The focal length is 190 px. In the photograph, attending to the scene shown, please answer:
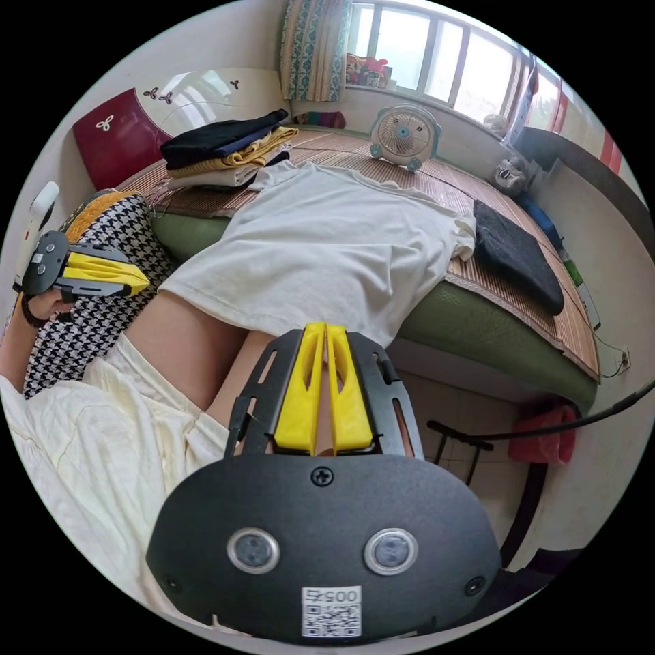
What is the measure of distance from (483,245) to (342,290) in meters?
0.368

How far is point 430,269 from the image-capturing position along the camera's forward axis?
336 mm

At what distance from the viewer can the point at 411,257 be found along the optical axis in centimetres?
34.2

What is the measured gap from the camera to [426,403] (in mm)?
743

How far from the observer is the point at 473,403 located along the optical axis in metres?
0.745

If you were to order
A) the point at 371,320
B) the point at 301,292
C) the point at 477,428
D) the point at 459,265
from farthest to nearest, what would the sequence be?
1. the point at 477,428
2. the point at 459,265
3. the point at 371,320
4. the point at 301,292

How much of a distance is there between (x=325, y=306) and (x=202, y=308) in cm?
17.0

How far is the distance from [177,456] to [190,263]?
27.6 centimetres

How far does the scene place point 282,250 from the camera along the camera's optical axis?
0.277 meters

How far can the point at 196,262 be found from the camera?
251 mm

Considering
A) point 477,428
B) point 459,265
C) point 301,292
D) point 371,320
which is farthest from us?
point 477,428

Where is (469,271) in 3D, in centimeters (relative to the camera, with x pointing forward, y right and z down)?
(35.2, 31.8, -13.5)

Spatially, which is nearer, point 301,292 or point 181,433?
point 181,433

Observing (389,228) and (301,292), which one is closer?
(301,292)

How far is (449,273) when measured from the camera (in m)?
0.348

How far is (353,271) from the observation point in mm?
286

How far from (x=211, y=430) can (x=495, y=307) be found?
0.536 metres

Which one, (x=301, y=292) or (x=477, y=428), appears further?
(x=477, y=428)

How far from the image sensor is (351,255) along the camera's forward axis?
301 millimetres

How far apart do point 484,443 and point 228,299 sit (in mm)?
1133

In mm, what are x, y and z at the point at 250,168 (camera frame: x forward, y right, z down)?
(393, -219, -452)

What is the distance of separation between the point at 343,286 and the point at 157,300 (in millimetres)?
285

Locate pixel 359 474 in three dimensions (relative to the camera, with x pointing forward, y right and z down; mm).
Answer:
(45, 9, 41)
